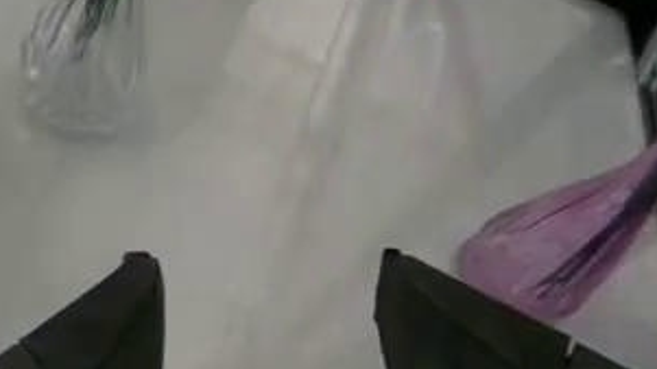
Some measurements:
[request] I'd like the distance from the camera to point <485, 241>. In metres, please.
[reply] 0.436 metres
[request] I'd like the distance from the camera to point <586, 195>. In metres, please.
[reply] 0.396 metres
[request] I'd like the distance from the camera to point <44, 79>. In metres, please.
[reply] 0.353 metres
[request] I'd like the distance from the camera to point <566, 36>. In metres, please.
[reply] 0.701 metres
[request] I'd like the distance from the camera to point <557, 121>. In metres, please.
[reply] 0.607 metres
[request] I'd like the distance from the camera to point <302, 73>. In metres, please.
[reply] 0.496 metres
